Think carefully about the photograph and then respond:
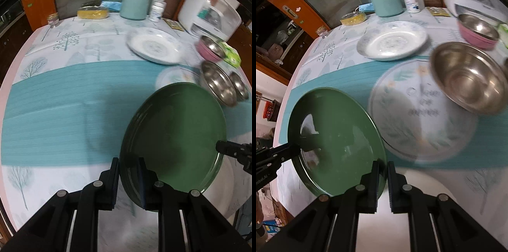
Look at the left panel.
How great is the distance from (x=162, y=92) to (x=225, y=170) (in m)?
0.28

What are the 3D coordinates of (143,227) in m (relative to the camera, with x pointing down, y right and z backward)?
(0.194, 0.035, -0.165)

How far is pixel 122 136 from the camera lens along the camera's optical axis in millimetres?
210

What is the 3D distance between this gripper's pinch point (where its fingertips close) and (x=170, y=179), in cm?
6.9

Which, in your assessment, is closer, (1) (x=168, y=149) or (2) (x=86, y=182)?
(1) (x=168, y=149)

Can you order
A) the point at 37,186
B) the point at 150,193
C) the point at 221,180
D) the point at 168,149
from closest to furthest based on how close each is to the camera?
the point at 150,193, the point at 168,149, the point at 37,186, the point at 221,180

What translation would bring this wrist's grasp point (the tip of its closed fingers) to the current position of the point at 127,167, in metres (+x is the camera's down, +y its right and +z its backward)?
(0.003, 0.001, 0.010)

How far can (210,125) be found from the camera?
0.489 ft

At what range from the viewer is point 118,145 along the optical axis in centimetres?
20.5

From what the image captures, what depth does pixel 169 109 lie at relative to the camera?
0.460 ft

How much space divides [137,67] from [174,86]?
0.529 feet

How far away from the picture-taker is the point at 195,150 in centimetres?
14.8

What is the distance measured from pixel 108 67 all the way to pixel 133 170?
0.745ft

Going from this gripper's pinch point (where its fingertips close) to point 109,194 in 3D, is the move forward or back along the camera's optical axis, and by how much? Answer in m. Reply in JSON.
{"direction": "back", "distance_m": 0.059}

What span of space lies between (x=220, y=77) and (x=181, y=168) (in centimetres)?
32.3

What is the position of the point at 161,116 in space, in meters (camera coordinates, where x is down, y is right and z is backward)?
(-0.011, 0.042, -0.139)

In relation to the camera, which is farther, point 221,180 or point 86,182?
point 221,180

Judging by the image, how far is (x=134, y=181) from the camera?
0.12 meters

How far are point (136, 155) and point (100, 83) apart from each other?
0.17 m

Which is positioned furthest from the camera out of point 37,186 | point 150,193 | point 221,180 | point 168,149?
point 221,180

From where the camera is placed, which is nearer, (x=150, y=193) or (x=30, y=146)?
(x=150, y=193)

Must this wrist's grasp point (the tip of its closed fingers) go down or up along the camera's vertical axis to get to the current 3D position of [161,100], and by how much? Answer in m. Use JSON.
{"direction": "up", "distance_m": 0.071}

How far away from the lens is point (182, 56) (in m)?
0.28

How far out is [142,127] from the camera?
0.431ft

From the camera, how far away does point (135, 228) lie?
6.44 inches

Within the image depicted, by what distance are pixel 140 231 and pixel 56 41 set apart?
1.856ft

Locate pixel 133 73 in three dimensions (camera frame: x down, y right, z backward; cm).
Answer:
(-11.9, 1.7, -25.2)
